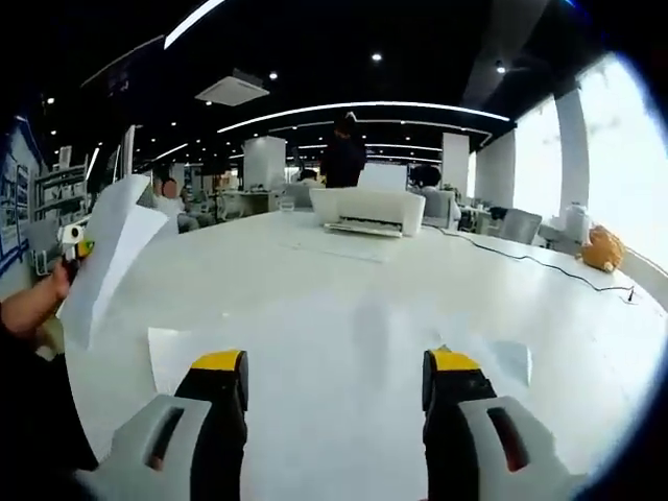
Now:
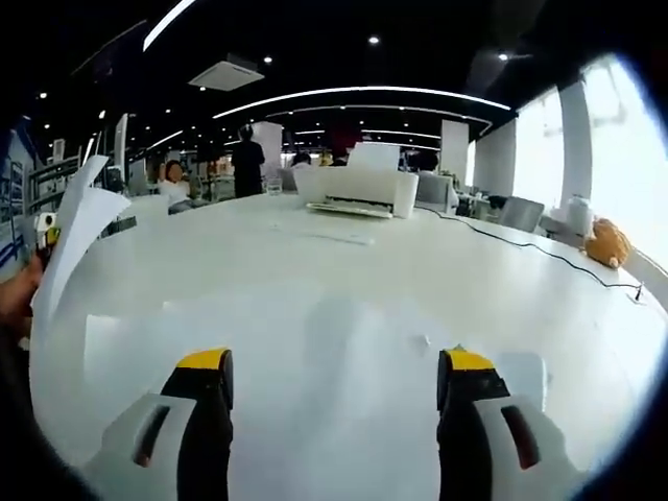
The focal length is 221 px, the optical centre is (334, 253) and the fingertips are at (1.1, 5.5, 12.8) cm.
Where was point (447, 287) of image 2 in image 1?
[451, 300]
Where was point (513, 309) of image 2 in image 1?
[507, 316]
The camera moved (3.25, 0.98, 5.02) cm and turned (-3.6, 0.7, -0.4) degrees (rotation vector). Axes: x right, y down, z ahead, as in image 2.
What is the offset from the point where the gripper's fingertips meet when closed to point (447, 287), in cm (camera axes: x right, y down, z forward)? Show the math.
In image 1: (451, 300)
Lens distortion: too large to triangulate
Depth by eye ≈ 26.8 cm
Right of the camera ≈ 15.2 cm
Down from the camera ≈ 4.5 cm
From the fingertips = (right, down, depth) − fingertips = (15.2, 4.5, 26.8) − (1.1, 5.5, 12.8) = (14.1, -1.0, 14.0) cm
Between the fingers? no
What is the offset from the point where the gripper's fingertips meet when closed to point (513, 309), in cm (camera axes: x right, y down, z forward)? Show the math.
In image 1: (507, 316)
Lens distortion: too large to triangulate
Depth by eye ≈ 20.9 cm
Right of the camera ≈ 23.1 cm
Down from the camera ≈ 7.2 cm
From the fingertips = (right, down, depth) − fingertips = (23.1, 7.2, 20.9) − (1.1, 5.5, 12.8) = (22.0, 1.7, 8.1) cm
Between the fingers? no
